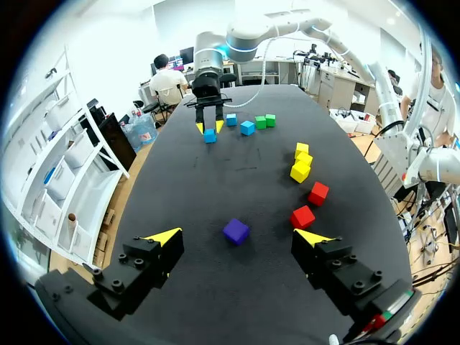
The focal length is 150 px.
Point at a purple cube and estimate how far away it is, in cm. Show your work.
Position in the image: (235, 231)
Endpoints: (227, 224), (245, 238)
Apparent size = sqrt((245 - 227)**2 + (238 - 224)**2) = 23 px
Physical size ~ 3.6 cm
Depth = focal length * physical size / apparent size = 150 * 3.6 / 23 = 23.5 cm
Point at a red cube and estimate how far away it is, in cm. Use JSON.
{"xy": [318, 194], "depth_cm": 25.2}
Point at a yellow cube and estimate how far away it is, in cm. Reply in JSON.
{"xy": [299, 170], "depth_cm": 29.3}
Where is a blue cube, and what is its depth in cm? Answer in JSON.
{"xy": [248, 127], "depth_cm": 41.7}
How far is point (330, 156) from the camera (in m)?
0.354
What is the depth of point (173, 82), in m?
1.638
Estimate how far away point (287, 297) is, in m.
0.168
